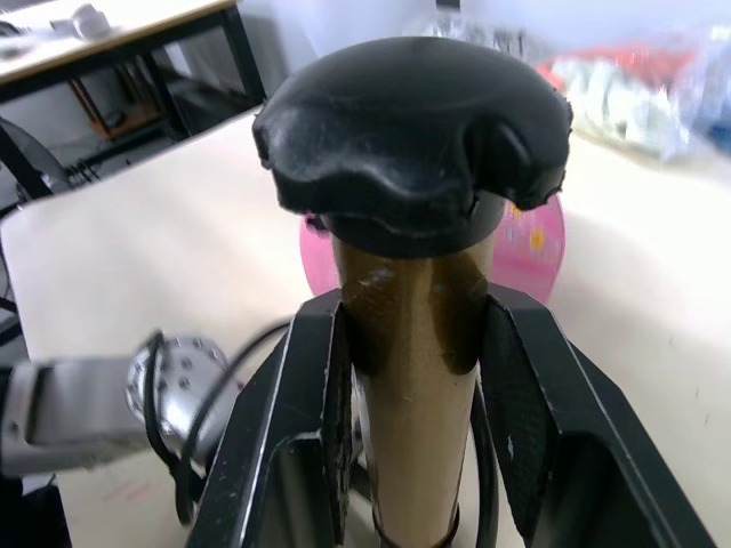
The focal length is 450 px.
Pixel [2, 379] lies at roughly 0.245 meters from the camera.
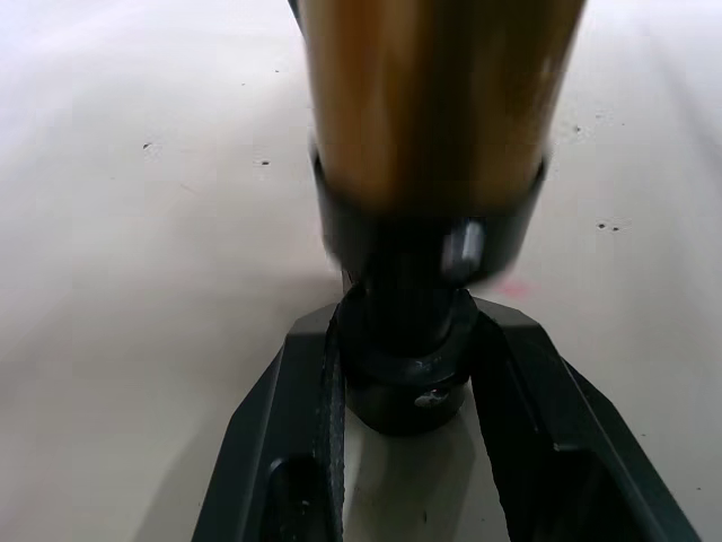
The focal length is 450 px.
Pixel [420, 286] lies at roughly 0.066 meters from the camera.
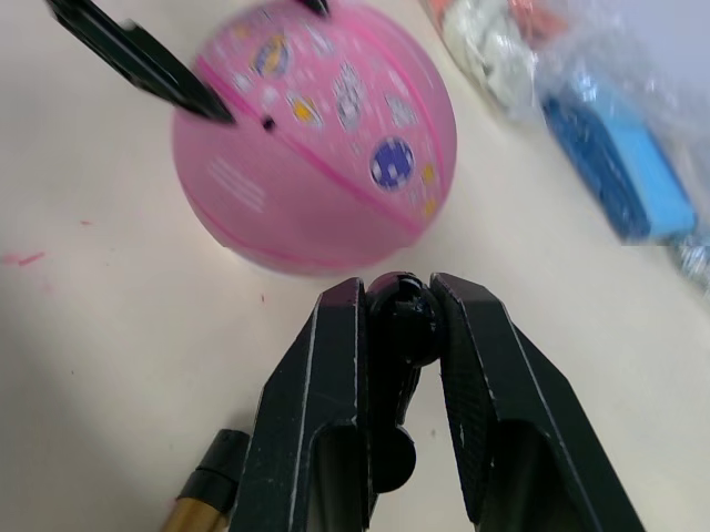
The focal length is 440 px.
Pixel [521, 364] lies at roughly 0.066 meters from the camera.
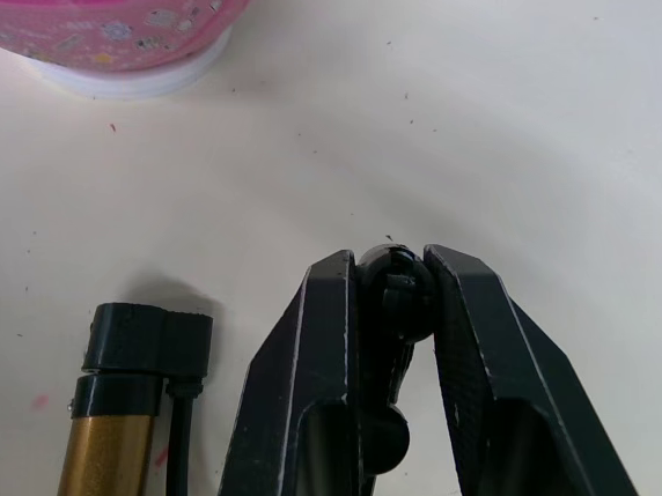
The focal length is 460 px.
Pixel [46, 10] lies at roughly 0.147 meters from the camera.
